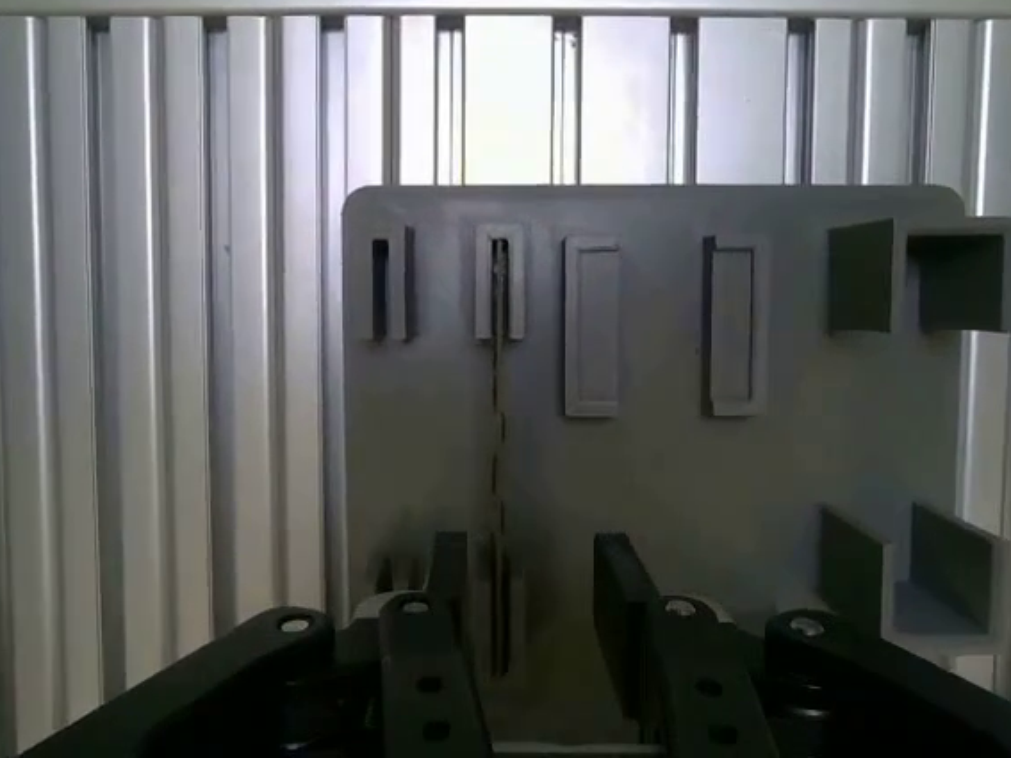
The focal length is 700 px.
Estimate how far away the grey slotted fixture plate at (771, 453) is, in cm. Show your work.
Real size ≈ 20.7 cm
Edge pixels: (346, 462), (954, 462)
Size in the image = 954 - 346 = 608 px
Distance = focal length · real size / size in the image = 700 · 20.7 / 608 = 23.8 cm
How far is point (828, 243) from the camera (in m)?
0.23
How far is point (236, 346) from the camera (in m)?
0.24
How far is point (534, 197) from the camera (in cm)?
23.2
